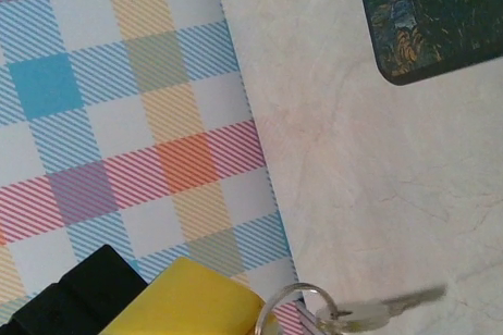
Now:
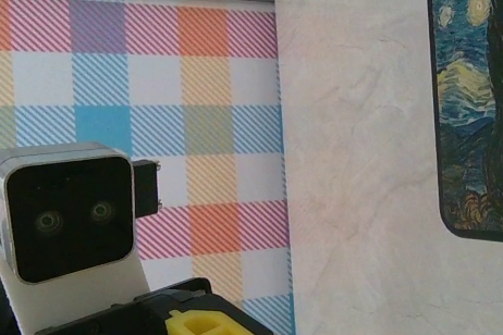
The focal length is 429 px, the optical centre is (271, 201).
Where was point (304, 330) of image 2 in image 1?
[296, 241]
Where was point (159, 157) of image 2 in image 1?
[112, 101]
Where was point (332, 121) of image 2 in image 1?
[277, 19]
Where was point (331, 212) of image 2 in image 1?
[295, 117]
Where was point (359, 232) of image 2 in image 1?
[325, 129]
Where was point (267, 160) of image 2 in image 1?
[225, 81]
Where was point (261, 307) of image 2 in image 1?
[252, 230]
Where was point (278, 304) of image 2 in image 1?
[267, 223]
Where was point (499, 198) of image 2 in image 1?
[428, 25]
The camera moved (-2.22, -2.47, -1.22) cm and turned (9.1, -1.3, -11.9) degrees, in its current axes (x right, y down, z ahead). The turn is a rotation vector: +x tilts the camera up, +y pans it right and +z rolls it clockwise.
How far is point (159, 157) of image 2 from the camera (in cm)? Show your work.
Same point in image 1: (112, 101)
Lens distortion: small
Corrected for the turn = (112, 101) rotated by (-9.1, 1.3, 11.9) degrees = (144, 143)
Disparity in x = 144 − 159 = -15 px
Pixels from centre = 144 − 271 = -127 px
Depth = (focal length × move right − pixels from centre × move ahead) / disparity = (429 × (-2.22) − (-127) × (-1.22)) / (-15) = (-952.38 − 154.94) / (-15) = -1107.32 / (-15) = 73.8 cm
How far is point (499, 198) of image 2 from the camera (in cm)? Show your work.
Same point in image 1: (428, 25)
Lens distortion: small
Corrected for the turn = (428, 25) rotated by (-9.1, 1.3, 11.9) degrees = (457, 134)
Disparity in y = 134 − 198 = -64 px
Pixels from centre = 134 − 201 = -67 px
Depth = (focal length × move down − pixels from centre × move ahead) / disparity = (429 × (-2.47) − (-67) × (-1.22)) / (-64) = (-1059.63 − 81.74) / (-64) = -1141.37 / (-64) = 17.8 cm
